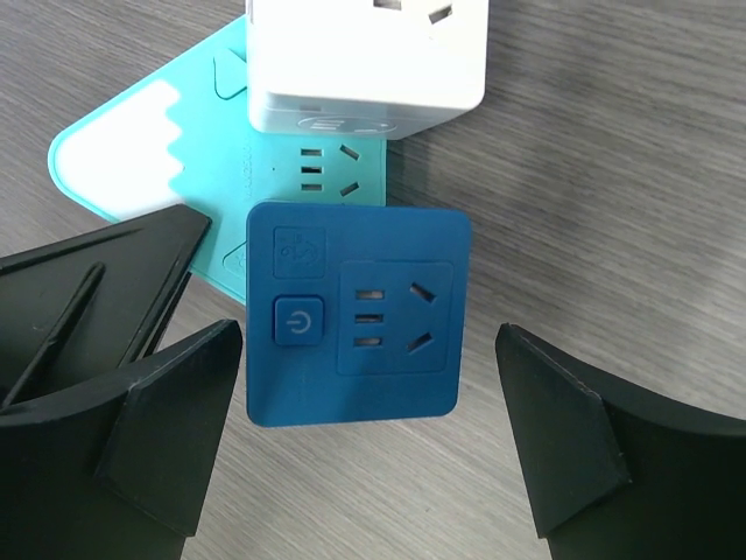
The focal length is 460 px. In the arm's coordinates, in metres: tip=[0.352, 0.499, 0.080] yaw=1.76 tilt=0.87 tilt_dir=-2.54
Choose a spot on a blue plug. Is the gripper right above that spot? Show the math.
Blue plug: pixel (356, 315)
Spot straight below the gripper: (366, 334)
Gap right in the picture ≈ 0.005 m (measured in the arm's xy plane; from this camera angle, the point appears left of the landing spot)
Gap up in the picture ≈ 0.009 m
Picture right, in the arm's axes = (cos(yaw), sin(yaw)) = (cos(1.76), sin(1.76)) = (-0.188, 0.982)
Picture up, in the arm's axes = (-sin(yaw), cos(yaw)) = (-0.982, -0.188)
Move = gap right * picture right + gap up * picture up = 0.005 * (-0.188, 0.982) + 0.009 * (-0.982, -0.188) = (-0.010, 0.003) m
New position = tip + move = (0.352, 0.499) + (-0.010, 0.003) = (0.342, 0.502) m
Length of the move = sqrt((-0.010)^2 + 0.003^2) = 0.010 m
Lined up (within 0.02 m)? 0.010 < 0.02, so yes
